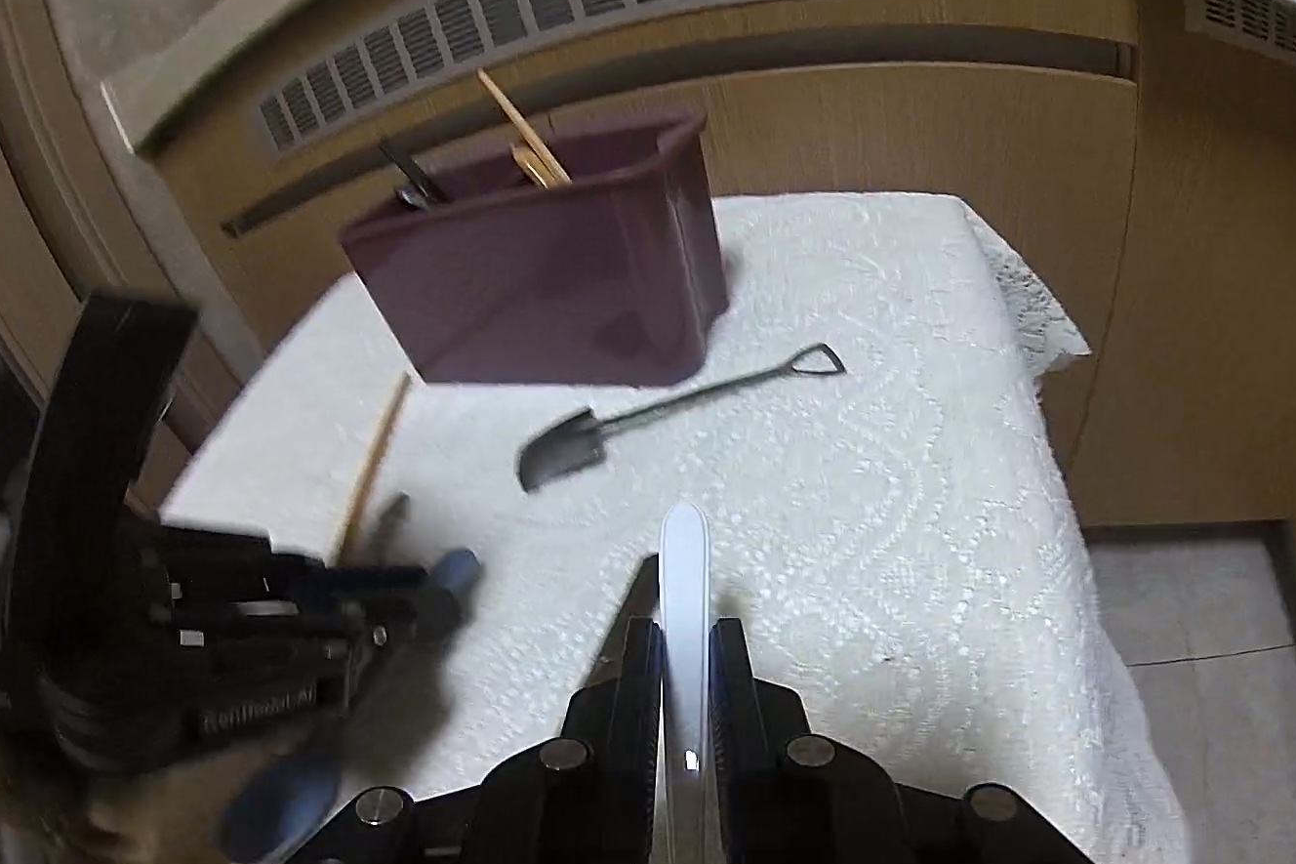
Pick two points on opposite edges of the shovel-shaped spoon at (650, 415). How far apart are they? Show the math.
Physical size ≈ 15.4 cm
Edges: (516, 466), (831, 347)
Apparent size = √((831 − 516)² + (466 − 347)²) = 337 px
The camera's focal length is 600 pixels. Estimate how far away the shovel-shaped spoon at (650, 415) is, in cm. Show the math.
Depth = focal length × physical size / apparent size = 600 × 15.4 / 337 = 27.4 cm
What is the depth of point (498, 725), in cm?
18.1
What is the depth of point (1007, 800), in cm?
6.3
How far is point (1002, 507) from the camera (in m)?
0.192
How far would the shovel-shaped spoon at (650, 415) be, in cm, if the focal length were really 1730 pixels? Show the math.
Depth = focal length × physical size / apparent size = 1730 × 15.4 / 337 = 79.1 cm
